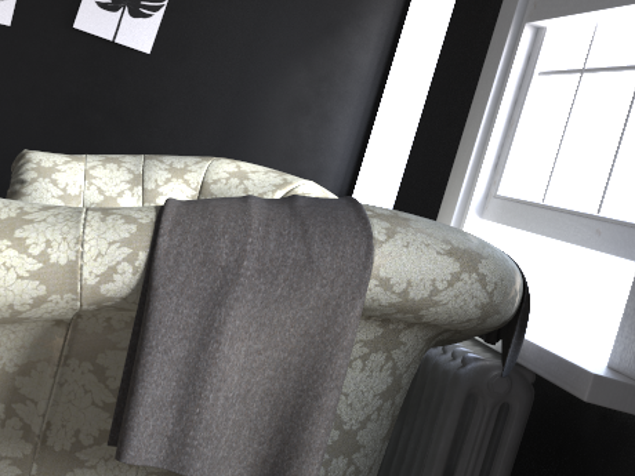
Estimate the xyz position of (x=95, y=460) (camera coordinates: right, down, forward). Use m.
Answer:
(-0.42, 0.43, 2.37)

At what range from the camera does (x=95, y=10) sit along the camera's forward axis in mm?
6261

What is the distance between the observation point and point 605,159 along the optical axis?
3.59 m

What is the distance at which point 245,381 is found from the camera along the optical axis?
87.0 inches

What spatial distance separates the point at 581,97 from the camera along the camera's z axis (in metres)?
3.88

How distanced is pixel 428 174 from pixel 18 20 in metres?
2.31

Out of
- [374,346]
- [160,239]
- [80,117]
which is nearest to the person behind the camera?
[160,239]

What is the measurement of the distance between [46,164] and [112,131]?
1798 mm

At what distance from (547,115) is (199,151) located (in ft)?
8.93

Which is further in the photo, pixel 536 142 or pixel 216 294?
pixel 536 142

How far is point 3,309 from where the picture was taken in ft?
7.03

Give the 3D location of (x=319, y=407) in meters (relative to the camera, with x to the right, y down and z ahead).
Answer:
(0.00, 0.31, 2.22)

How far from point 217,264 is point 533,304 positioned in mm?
2656

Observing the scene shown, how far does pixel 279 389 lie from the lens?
7.33ft

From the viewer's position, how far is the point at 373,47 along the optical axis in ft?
21.6

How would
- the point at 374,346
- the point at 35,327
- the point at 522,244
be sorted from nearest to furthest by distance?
the point at 35,327, the point at 374,346, the point at 522,244

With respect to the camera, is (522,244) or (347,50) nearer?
(522,244)

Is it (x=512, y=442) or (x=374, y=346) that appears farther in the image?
(x=512, y=442)

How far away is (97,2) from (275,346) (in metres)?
4.40

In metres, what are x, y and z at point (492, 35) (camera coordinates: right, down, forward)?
(0.72, -0.84, 5.03)

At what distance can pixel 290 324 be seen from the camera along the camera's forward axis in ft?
7.28

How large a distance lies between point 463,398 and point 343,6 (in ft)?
12.0

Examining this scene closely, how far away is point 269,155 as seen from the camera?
21.4 feet
